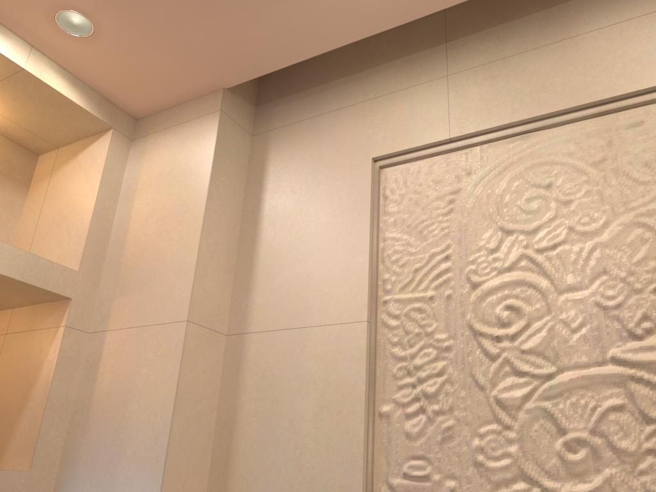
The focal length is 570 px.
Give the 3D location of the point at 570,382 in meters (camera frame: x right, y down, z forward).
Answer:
(0.46, 0.26, 1.09)

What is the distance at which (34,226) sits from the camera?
1.81m

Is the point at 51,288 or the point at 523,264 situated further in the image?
the point at 51,288

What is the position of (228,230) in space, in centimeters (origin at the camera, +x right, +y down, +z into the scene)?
(-28, -4, 161)

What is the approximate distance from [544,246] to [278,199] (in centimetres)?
75

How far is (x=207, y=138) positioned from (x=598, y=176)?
1.04 meters

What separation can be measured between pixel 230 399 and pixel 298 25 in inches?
38.3

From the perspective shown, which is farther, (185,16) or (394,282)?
(185,16)

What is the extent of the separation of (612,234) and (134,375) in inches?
45.6

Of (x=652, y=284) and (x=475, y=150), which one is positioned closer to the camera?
(x=652, y=284)

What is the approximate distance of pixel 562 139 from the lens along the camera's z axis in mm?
1281

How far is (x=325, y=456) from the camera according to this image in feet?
4.13

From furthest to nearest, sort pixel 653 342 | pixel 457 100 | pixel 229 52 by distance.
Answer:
pixel 229 52, pixel 457 100, pixel 653 342

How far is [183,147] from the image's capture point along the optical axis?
1693mm

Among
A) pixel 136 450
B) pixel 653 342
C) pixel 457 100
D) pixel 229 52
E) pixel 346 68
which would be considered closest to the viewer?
pixel 653 342

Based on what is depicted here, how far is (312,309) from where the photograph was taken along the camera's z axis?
4.67ft

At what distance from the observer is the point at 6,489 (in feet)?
4.38

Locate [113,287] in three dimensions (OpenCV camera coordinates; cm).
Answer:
(-61, 12, 161)

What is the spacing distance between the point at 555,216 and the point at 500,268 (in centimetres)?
16

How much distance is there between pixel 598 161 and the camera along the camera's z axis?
1218 millimetres

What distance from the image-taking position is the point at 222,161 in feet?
5.38

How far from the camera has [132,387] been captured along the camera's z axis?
4.69 feet

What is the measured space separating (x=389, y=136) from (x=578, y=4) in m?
0.54
